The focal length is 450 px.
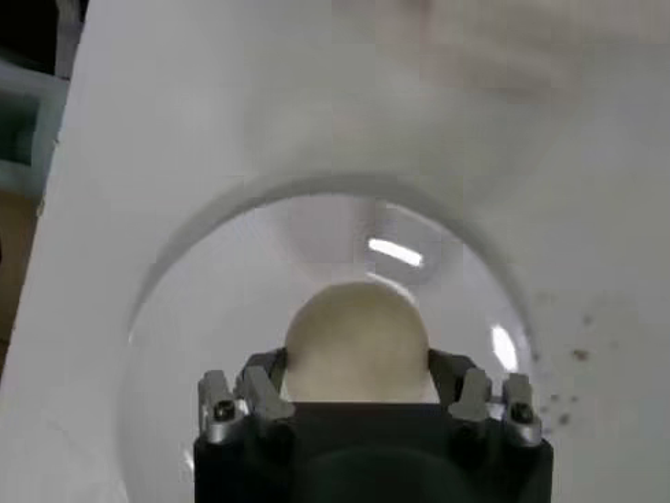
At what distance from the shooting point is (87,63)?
33.8 cm

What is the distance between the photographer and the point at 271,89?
351 mm

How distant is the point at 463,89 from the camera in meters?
0.36

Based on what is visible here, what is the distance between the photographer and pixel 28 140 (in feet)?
2.68

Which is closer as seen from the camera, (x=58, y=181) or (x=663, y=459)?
(x=58, y=181)

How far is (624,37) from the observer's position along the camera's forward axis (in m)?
0.38

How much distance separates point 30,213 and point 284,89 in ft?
3.01

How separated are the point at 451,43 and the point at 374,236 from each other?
17.1cm

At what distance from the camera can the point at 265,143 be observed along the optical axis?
351 millimetres

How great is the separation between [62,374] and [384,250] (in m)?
0.26

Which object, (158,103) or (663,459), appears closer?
(158,103)

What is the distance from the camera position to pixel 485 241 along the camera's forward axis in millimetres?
370

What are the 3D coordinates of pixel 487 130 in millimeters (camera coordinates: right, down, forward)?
(124, -99, 367)

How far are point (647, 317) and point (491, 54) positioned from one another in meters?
0.26

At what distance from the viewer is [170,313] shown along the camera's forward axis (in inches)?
12.82

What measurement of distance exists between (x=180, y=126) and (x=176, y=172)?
3.5 centimetres

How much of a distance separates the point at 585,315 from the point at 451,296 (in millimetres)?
127

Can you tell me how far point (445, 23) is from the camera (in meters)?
0.36

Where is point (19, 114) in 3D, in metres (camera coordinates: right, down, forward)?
(-0.572, -0.248, 0.810)

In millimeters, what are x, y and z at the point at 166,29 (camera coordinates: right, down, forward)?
(-129, -170, 343)
